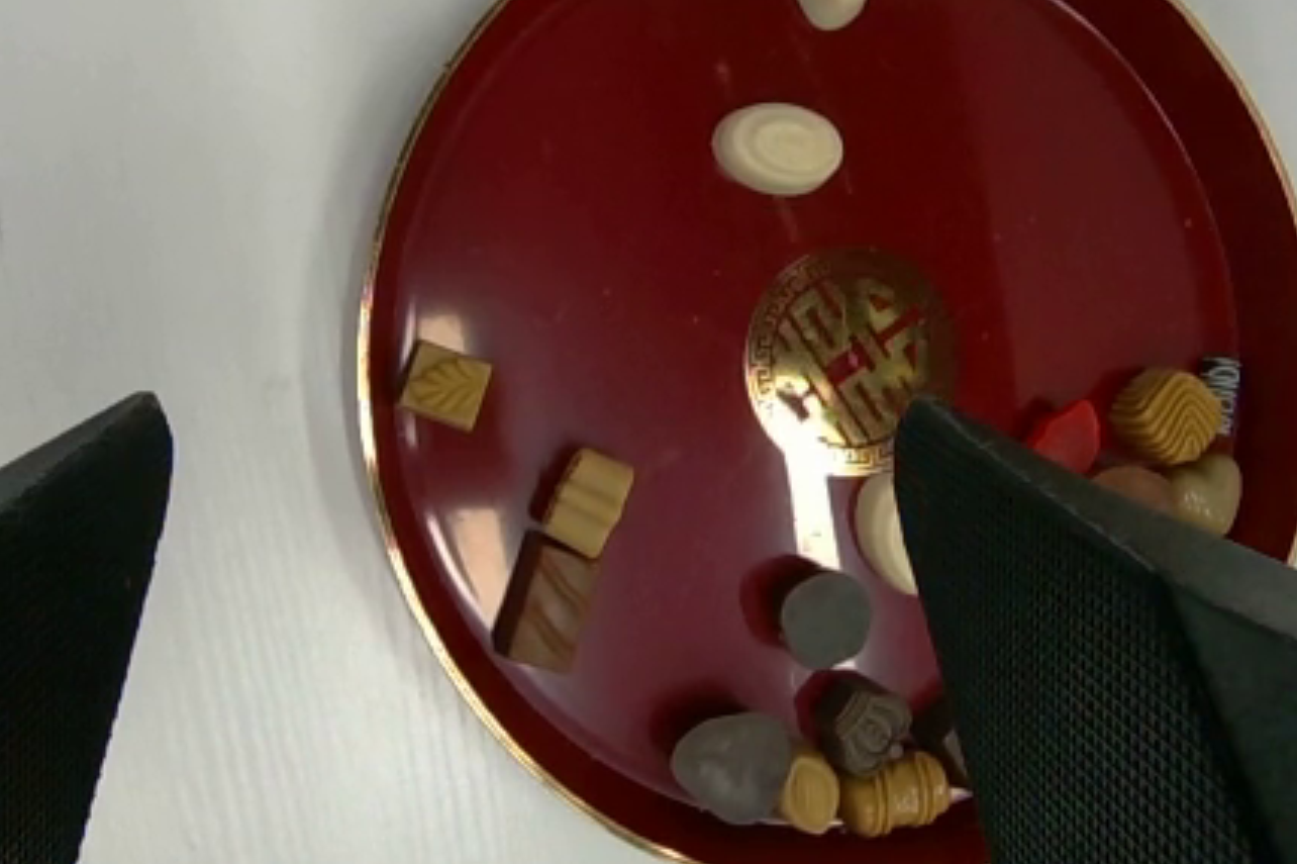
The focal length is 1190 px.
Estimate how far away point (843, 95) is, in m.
0.37
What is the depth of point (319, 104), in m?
0.34
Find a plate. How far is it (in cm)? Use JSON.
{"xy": [1056, 210], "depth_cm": 38.1}
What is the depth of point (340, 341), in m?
0.33
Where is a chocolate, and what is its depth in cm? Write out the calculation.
Position in the image: (862, 720)
Edges: (816, 708), (898, 748)
Apparent size = √((898 − 816)² + (748 − 708)²) = 91 px
Actual size ≈ 2.5 cm
Depth = focal length × actual size ÷ apparent size = 1190 × 2.5 ÷ 91 = 32.7 cm
